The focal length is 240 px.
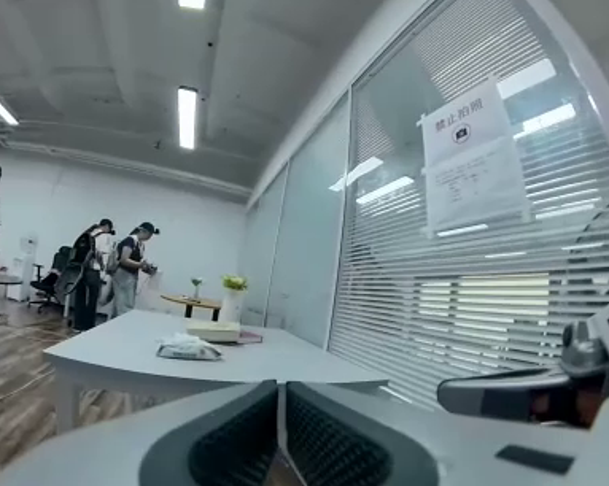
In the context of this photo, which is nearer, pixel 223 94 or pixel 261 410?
pixel 261 410

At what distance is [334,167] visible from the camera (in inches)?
60.88

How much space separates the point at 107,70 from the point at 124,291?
11.178 feet

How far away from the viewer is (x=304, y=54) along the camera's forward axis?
8.147 ft

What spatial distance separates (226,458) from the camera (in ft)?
0.19

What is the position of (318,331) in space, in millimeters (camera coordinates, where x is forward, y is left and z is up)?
(1263, -84, -482)

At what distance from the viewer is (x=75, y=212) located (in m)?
3.35

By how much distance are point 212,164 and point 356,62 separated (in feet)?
12.11

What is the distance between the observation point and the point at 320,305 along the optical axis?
1.32 meters

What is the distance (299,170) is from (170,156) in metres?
3.39

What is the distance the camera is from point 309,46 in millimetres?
2365

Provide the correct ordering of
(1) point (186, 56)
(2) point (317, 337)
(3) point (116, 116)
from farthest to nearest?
(3) point (116, 116) → (1) point (186, 56) → (2) point (317, 337)

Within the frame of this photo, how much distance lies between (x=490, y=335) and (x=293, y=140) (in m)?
2.53

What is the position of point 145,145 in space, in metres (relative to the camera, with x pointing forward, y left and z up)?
(3.990, 3.055, 1.989)

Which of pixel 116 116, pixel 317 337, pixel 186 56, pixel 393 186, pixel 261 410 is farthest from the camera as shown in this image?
pixel 116 116

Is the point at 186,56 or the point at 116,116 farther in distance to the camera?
the point at 116,116

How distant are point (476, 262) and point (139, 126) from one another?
5446 millimetres

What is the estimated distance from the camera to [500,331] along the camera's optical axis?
50.3 centimetres

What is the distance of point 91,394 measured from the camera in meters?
1.17

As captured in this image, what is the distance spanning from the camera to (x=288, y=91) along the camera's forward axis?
307.3 centimetres

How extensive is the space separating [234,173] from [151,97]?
2.07 metres

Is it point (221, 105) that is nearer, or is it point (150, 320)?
point (150, 320)

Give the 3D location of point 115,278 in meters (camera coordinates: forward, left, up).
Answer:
(2.436, 2.335, -0.411)
